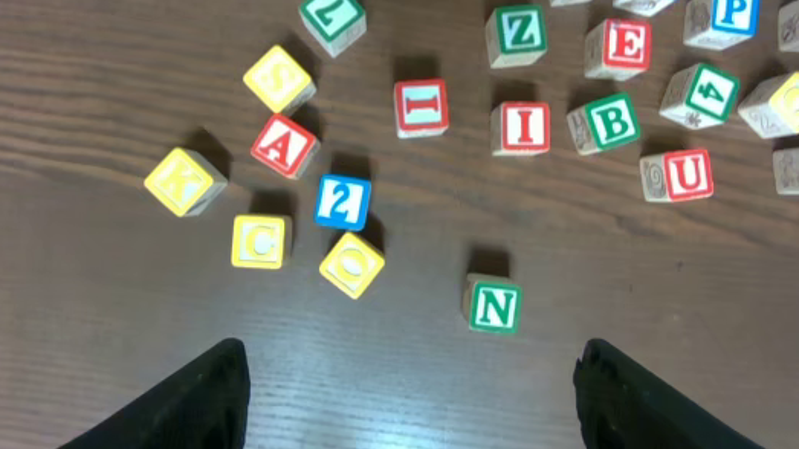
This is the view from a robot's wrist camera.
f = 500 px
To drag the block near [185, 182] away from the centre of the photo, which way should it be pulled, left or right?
Left
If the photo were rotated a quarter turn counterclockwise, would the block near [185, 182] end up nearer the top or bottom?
Bottom
